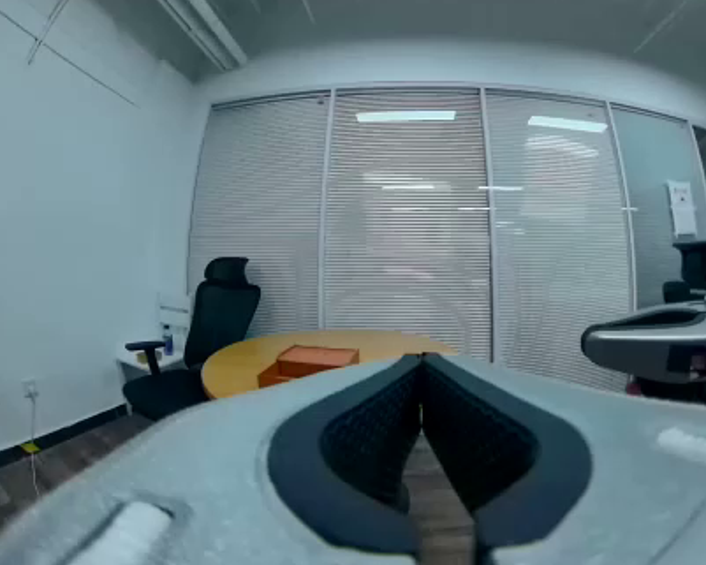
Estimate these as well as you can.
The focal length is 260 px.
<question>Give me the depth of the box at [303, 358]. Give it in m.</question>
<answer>0.93</answer>
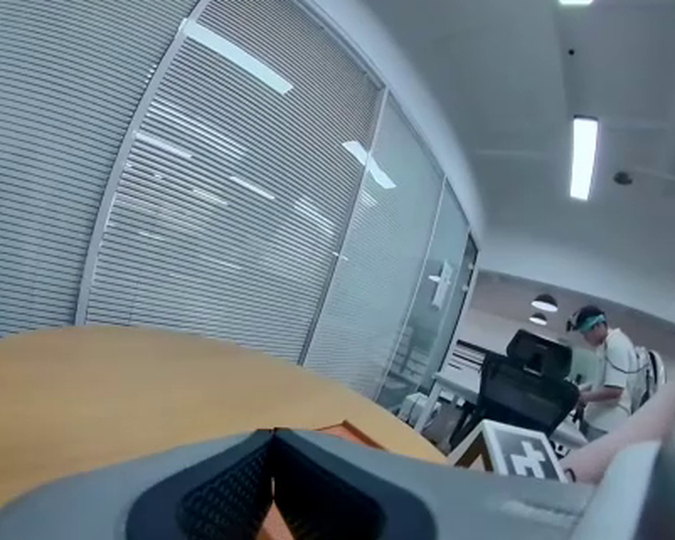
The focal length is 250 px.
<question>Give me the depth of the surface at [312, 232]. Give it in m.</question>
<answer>1.28</answer>
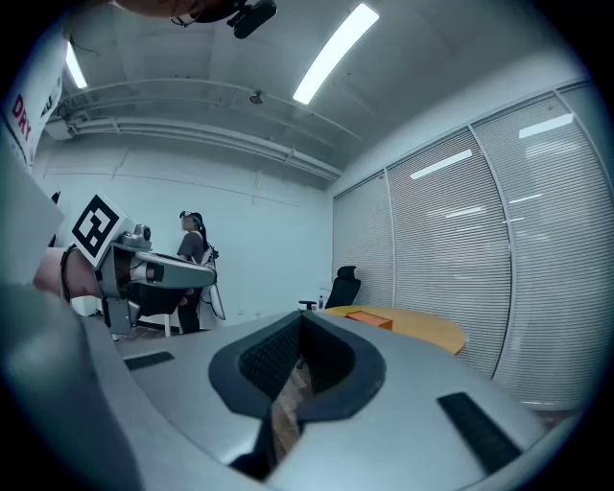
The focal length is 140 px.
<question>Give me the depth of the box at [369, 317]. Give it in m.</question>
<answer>0.77</answer>
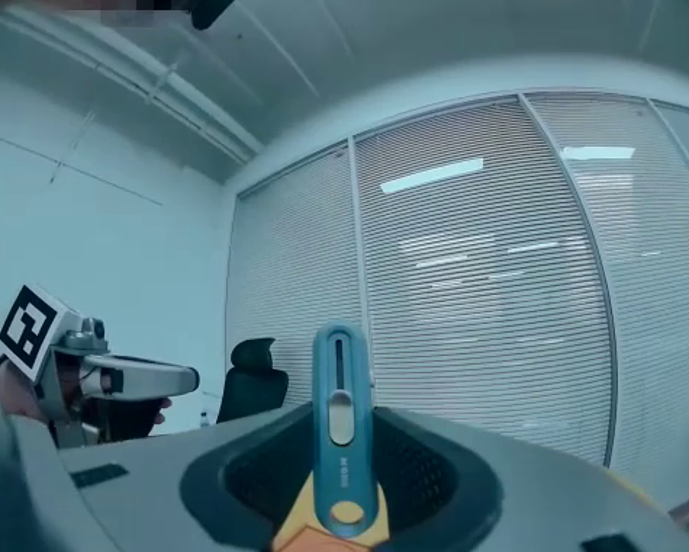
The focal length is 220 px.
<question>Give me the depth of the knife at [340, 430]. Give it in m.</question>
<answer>0.08</answer>
